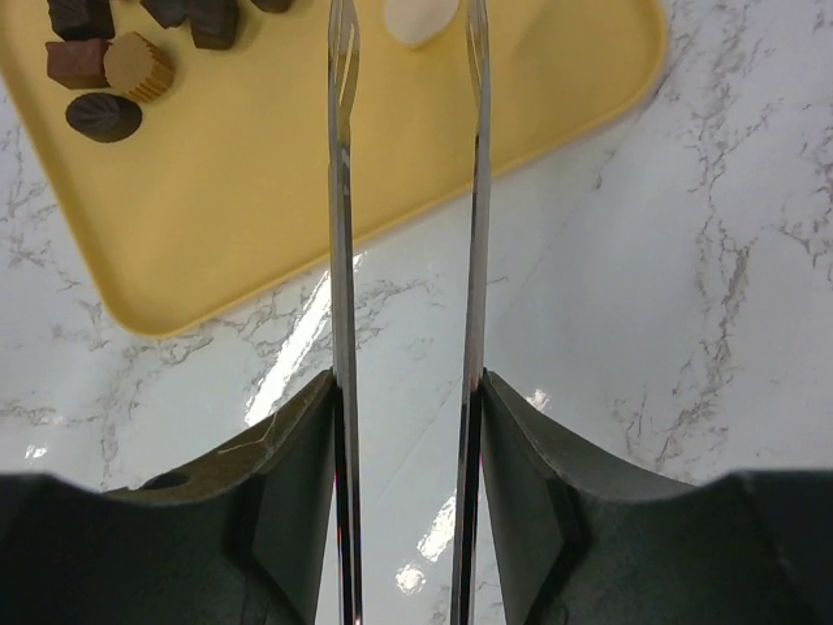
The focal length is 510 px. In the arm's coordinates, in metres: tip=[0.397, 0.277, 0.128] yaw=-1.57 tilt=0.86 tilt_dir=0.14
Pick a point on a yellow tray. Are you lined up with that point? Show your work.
Yellow tray: pixel (260, 195)
Going straight down, the gripper lands at: (444, 351)
Gap right in the image ≈ -0.095 m
Gap up in the image ≈ 0.081 m
Image right, in the arm's axes = (cos(yaw), sin(yaw)) = (cos(-1.57), sin(-1.57)) = (0.001, -1.000)
Image up, in the arm's axes = (-sin(yaw), cos(yaw)) = (1.000, 0.001)
Move = gap right · image right + gap up · image up = -0.095 · (0.001, -1.000) + 0.081 · (1.000, 0.001) = (0.081, 0.095) m
New position = tip + move = (0.397, 0.277) + (0.081, 0.095) = (0.478, 0.372) m
Distance to move = √(0.081² + 0.095²) = 0.125 m
Lined up (within 0.02 m)? 0.125 ≥ 0.02, so no
